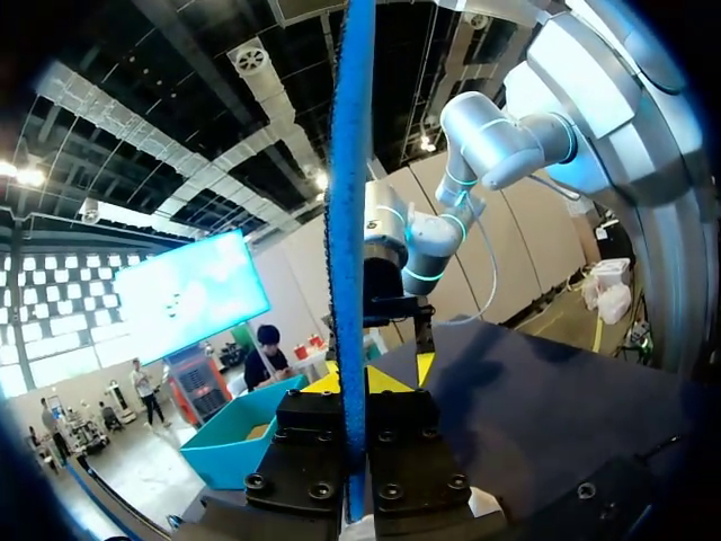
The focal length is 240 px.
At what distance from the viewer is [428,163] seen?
2011mm

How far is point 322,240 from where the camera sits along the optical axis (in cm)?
233.4

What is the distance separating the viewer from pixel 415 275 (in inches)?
18.74

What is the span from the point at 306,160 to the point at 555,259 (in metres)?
5.936

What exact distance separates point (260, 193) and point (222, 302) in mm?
5745

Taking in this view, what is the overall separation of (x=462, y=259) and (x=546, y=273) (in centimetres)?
108.8

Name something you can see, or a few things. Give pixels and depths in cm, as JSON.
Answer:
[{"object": "insole", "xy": [348, 225], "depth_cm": 4.9}]

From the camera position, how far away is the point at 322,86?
3.790 metres

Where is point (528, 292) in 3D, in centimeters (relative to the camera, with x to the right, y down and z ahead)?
(180.5, 17.4, 205.2)

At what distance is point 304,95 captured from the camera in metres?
3.852

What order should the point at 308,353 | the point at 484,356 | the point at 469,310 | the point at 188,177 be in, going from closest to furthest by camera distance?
the point at 484,356 → the point at 308,353 → the point at 469,310 → the point at 188,177

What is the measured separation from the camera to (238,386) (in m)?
1.775

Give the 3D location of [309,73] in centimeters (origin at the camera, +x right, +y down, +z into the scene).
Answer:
(-95.1, -391.4, 330.2)

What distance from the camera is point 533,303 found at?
80.03 inches

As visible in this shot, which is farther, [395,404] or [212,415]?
[212,415]

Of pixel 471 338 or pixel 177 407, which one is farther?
pixel 177 407

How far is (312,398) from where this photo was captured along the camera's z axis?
0.266ft

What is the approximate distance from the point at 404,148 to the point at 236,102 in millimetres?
5512
